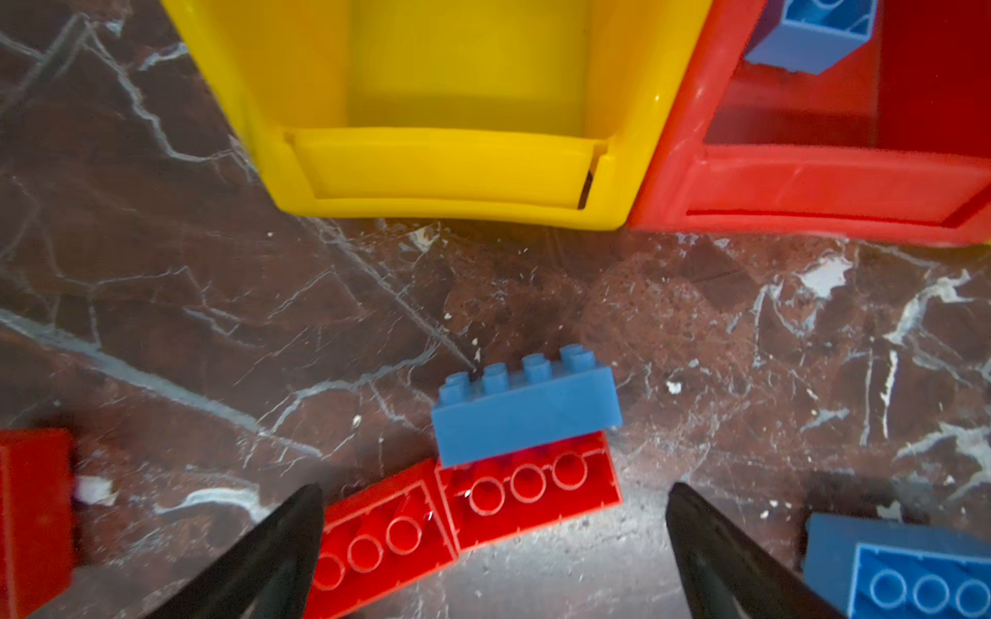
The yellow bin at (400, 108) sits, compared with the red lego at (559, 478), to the left in the photo.
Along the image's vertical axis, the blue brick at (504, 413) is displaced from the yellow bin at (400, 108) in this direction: down.
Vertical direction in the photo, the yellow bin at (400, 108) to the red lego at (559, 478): down.
